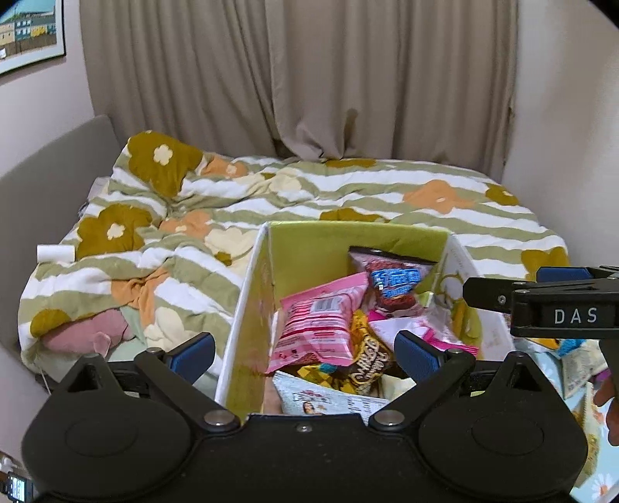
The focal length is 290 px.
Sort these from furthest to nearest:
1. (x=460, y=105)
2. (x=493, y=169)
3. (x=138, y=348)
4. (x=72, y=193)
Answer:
(x=493, y=169) > (x=460, y=105) > (x=72, y=193) > (x=138, y=348)

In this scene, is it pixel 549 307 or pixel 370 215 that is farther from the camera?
pixel 370 215

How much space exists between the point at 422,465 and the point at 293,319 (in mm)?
269

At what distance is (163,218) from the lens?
943 millimetres

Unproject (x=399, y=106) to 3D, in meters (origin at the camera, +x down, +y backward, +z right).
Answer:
(-0.793, -1.203, 0.469)

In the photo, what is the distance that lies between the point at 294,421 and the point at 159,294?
66.1 centimetres

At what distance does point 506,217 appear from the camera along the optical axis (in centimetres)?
89.7

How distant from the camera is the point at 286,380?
24.5 cm

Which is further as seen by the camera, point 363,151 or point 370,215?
point 363,151

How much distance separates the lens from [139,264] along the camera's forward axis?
2.199 ft

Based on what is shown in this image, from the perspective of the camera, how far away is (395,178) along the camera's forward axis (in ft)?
3.471

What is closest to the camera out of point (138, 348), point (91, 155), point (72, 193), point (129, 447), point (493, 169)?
point (129, 447)

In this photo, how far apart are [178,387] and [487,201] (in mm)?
1246

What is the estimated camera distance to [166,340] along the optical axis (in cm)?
56.8

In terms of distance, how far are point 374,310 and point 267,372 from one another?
0.476 ft

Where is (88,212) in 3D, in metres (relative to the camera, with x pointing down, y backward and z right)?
(-0.198, -0.805, -0.774)

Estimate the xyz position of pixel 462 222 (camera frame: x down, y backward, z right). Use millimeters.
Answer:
(-157, -879, 549)

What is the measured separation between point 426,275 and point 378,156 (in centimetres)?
116.6

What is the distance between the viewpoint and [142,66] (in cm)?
94.1

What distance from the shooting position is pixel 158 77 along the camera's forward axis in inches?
40.10

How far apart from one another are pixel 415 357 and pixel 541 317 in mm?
66

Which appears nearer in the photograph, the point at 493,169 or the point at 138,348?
the point at 138,348

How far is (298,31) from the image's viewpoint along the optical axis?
89.7 centimetres
